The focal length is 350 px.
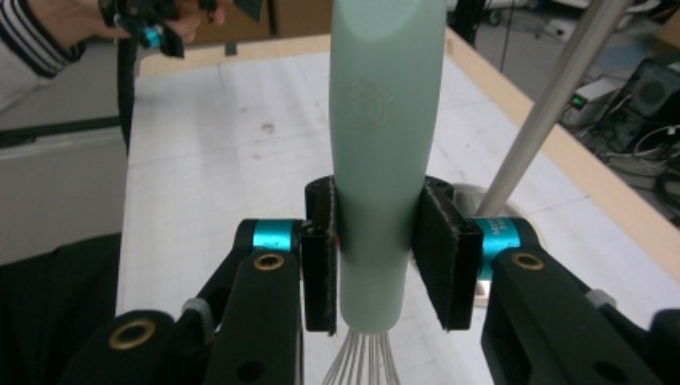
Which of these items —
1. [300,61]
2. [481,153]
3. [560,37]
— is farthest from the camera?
[560,37]

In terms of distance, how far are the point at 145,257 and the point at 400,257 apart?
306 millimetres

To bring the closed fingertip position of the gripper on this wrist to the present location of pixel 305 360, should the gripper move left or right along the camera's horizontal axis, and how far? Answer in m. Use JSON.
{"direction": "left", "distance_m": 0.036}

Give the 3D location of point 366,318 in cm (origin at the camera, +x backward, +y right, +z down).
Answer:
(-12.2, 1.0, 4.4)

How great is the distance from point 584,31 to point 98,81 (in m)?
1.954

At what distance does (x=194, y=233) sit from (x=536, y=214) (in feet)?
1.199

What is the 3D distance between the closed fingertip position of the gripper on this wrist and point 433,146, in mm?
362

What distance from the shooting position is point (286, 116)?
47.6 centimetres

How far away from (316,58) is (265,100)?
0.141 meters

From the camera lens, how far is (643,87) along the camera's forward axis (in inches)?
51.43

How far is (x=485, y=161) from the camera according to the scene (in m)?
0.438

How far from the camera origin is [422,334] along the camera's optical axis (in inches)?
11.52

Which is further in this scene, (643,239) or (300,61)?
(300,61)

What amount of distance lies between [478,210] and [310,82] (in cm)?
33.0

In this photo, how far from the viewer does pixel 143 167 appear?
403 mm

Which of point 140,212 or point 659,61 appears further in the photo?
point 659,61

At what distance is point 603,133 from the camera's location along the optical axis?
1.478 meters

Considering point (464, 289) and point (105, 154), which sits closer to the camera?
point (464, 289)

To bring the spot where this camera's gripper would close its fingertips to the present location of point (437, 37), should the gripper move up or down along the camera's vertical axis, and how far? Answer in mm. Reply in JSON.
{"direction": "up", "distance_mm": 41}

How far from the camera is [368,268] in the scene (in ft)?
0.336

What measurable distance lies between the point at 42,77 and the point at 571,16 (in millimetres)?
2944

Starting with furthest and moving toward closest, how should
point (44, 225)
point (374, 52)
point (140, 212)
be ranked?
point (44, 225), point (140, 212), point (374, 52)

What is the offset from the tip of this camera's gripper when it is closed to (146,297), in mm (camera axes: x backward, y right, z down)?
(-191, -178, 83)

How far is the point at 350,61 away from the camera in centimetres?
7.4

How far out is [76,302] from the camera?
1.384 feet

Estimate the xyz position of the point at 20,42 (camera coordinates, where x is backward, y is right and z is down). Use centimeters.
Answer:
(-36.4, -33.5, -15.8)

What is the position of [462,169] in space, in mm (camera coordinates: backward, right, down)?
(-425, 151, -29)
